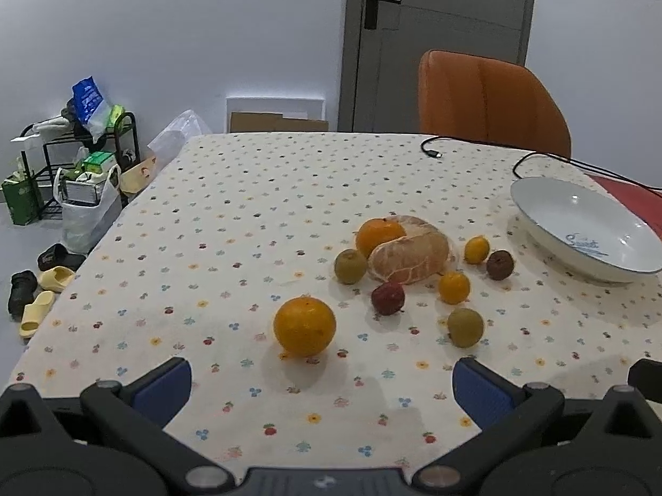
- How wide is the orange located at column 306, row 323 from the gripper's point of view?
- About 3.7 cm.
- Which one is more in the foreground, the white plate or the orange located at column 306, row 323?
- The orange.
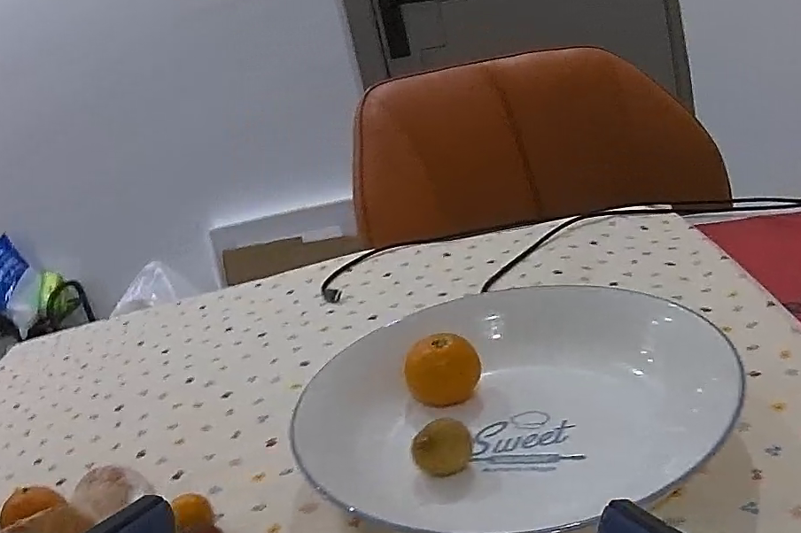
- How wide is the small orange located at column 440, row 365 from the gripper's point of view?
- About 4.1 cm.
